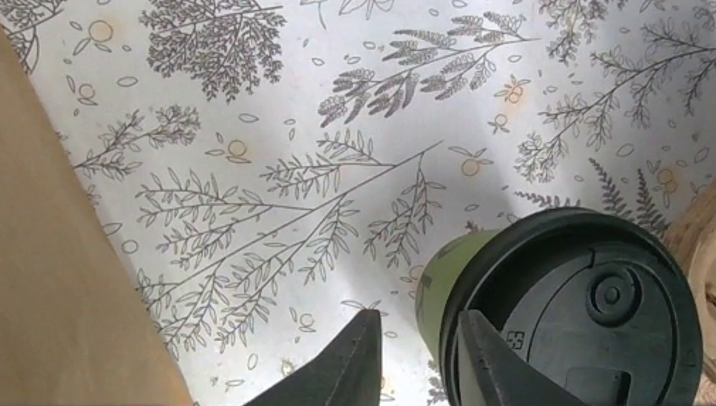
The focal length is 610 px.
Looking at this photo, is the spot at pixel (591, 246) farther from the camera than the spot at pixel (143, 381)? (yes/no) no
Estimate depth: the spot at pixel (414, 129). (in centimeters) Reply in plain English. From where the picture was taken, the spot at pixel (414, 129) is about 28.8cm away.
How far from the camera would you say the spot at pixel (75, 67) is in centimeters? Reply in plain English. The spot at pixel (75, 67) appears at a camera distance of 27.2cm.
